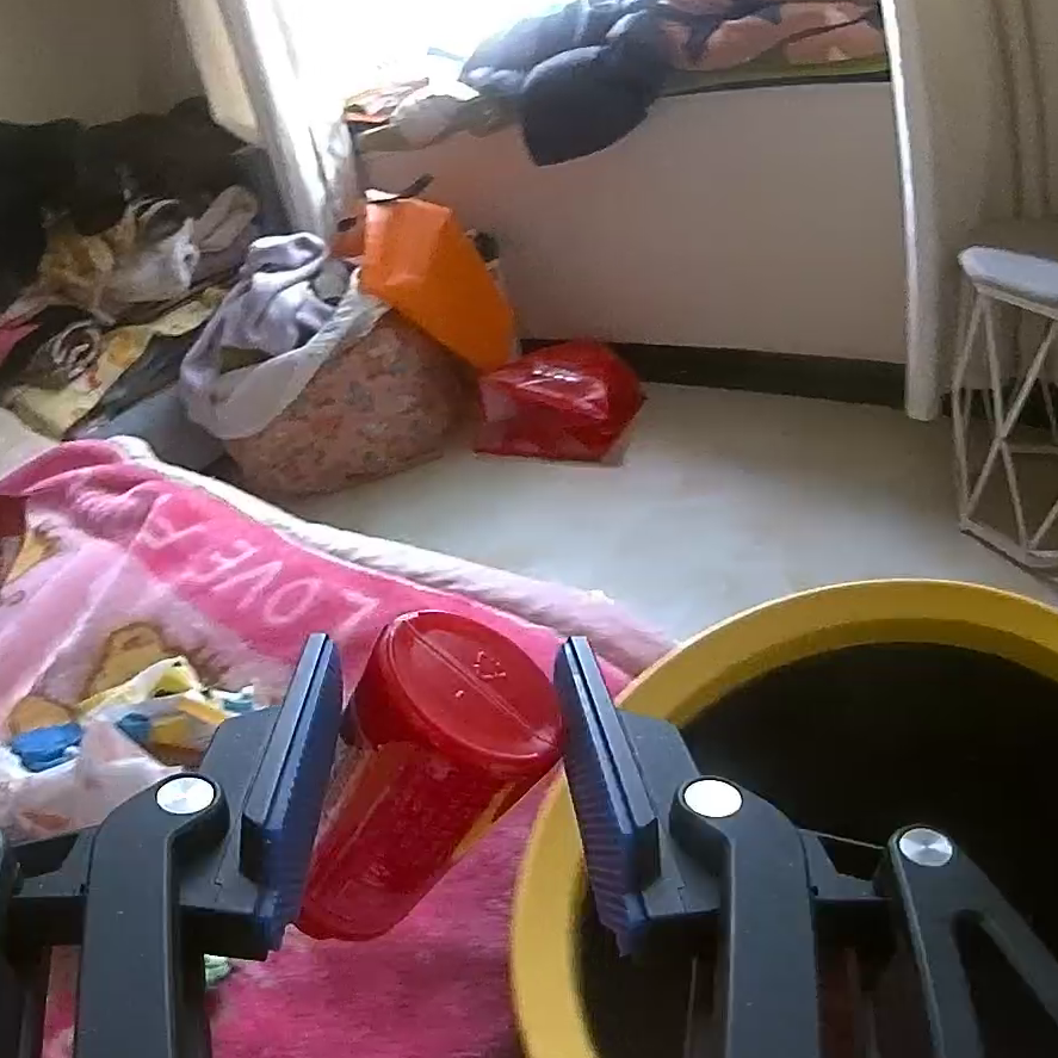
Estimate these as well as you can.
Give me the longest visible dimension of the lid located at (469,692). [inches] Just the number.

1.2

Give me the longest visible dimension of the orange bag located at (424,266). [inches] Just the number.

15.6

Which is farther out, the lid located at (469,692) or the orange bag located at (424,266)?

orange bag

